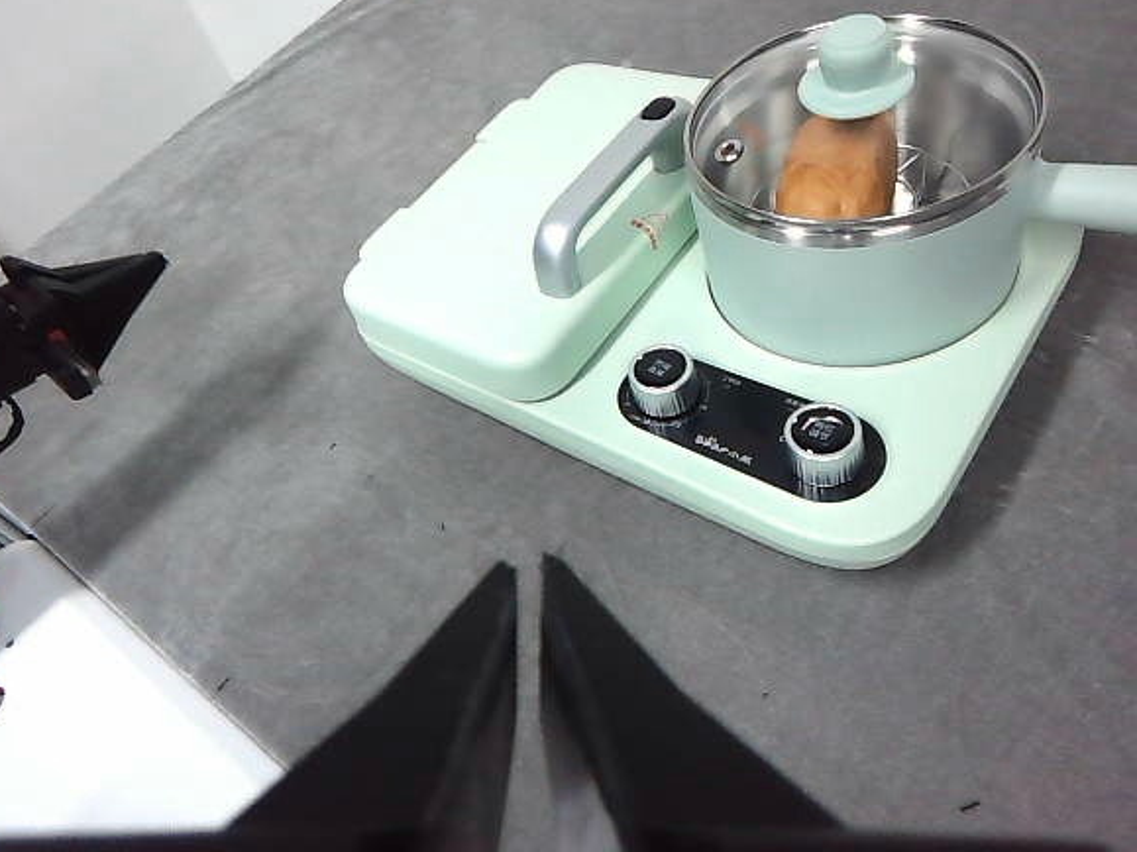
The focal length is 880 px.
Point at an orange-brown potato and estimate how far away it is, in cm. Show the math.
Pixel: (837, 175)
Edge pixels: (784, 165), (894, 165)
Apparent span = 894 − 784 = 110 px
Real span ≈ 4.8 cm
Depth = focal length × real span ÷ apparent span = 880 × 4.8 ÷ 110 = 38.4 cm
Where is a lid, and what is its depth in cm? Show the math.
Pixel: (965, 97)
Edge pixels: (865, 14), (865, 244)
Apparent span = 244 − 14 = 230 px
Real span ≈ 10.0 cm
Depth = focal length × real span ÷ apparent span = 880 × 10.0 ÷ 230 = 38.3 cm
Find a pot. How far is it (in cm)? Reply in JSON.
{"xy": [868, 291], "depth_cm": 39.1}
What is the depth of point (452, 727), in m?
0.079
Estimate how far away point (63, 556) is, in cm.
58.0
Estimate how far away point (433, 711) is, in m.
0.082
